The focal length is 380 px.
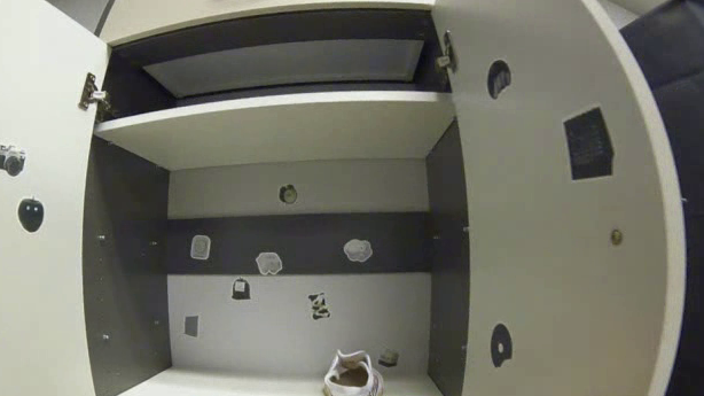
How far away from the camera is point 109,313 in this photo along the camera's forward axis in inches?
16.24

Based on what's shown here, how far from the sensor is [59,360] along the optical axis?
27.8 centimetres

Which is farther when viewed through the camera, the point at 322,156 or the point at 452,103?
the point at 322,156

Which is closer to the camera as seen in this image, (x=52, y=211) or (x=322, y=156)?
(x=52, y=211)

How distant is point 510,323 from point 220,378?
51.5 centimetres

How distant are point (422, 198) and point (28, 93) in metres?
0.64

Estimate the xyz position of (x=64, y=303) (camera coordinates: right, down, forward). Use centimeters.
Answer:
(-33.3, 12.7, 31.6)

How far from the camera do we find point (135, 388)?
1.393 ft

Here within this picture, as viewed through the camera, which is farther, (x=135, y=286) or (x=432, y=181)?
(x=432, y=181)

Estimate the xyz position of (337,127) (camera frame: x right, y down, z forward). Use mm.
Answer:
(-18, -113, 513)

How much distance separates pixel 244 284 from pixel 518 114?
55.5 centimetres

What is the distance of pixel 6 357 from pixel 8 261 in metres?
0.11

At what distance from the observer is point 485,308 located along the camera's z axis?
0.31 metres

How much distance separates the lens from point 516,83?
0.842 feet

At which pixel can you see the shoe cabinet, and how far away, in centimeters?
(273,122), 48.2 centimeters

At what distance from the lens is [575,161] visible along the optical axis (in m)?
0.19

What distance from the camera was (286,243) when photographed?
0.65 metres

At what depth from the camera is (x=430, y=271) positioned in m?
0.64
